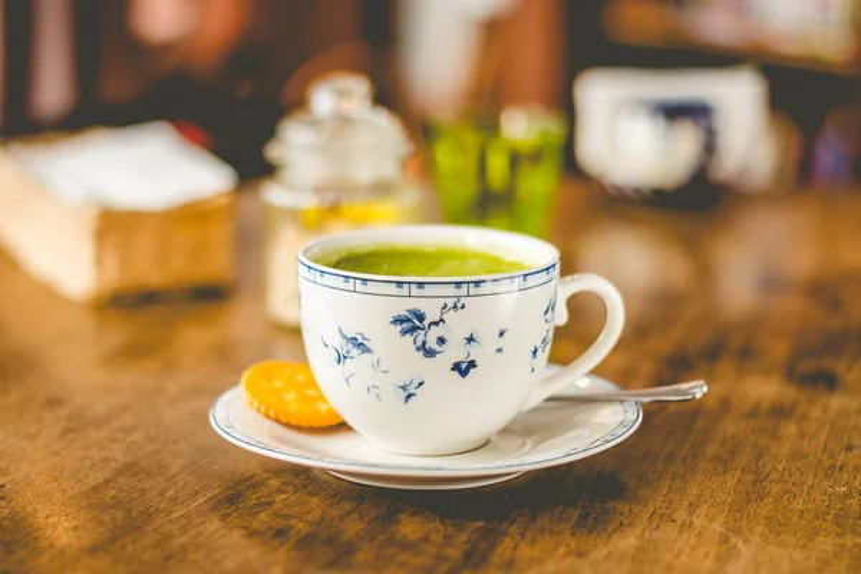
Question: Tell me the width of the glass sugar jar near (332, 180) in the real world. In centimeters, please. No need to be exact. Just the number.
Answer: 8

Question: Tell me the width of the white teacup near (442, 337) in the real world. In centimeters, please. No need to be exact. Just the number.
Answer: 8

Question: Whats the length of the white saucer near (459, 469)
In centimeters, please. No need to be exact. Just the number.
Answer: 14

